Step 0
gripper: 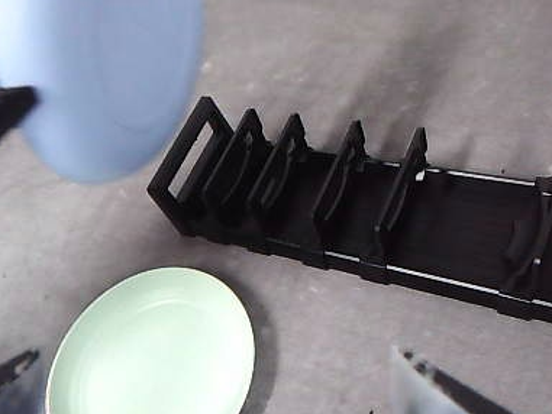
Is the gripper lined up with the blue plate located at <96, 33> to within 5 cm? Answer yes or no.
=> No.
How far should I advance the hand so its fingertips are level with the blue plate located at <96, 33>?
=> Roughly 28.0 cm ahead of the tips.
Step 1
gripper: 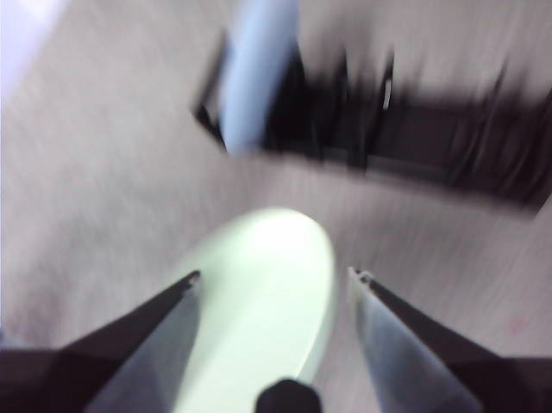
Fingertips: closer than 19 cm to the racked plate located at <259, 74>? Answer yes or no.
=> No.
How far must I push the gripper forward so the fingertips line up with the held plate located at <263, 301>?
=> Around 13.2 cm forward.
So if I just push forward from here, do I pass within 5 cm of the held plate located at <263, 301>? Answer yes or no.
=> No.
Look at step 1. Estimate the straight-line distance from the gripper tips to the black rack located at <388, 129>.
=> It's 38.2 cm.
